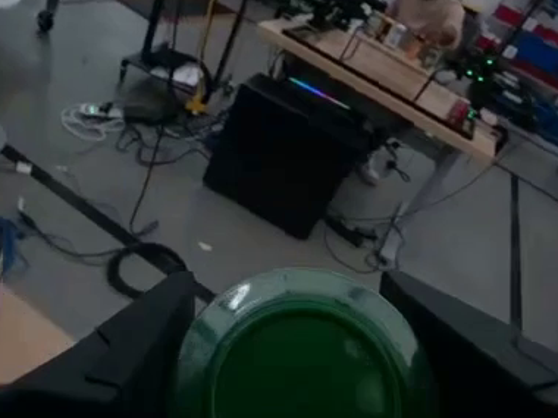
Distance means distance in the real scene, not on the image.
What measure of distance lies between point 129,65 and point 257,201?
130.0cm

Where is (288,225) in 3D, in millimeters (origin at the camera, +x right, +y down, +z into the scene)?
(41, 79, 2352)

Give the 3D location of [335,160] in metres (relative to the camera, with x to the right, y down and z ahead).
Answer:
(0.242, -0.212, 2.127)

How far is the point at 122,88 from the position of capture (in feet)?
9.056

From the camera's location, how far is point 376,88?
2.233 m

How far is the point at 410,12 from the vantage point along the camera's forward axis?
2.332m

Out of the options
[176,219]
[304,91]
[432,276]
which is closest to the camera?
[176,219]

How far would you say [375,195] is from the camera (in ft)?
10.061

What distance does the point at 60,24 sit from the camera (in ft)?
10.209

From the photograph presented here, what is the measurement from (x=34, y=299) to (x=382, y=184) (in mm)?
2337

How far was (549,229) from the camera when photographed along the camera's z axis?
3910 mm

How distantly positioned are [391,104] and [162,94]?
1.399 metres

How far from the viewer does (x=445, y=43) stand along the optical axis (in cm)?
241.6

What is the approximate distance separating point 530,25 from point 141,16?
3.825 meters

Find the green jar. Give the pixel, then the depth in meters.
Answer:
(297,373), 0.076 meters

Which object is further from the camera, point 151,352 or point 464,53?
point 464,53

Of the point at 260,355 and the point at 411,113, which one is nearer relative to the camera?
the point at 260,355

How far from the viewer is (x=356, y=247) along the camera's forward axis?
2561 mm
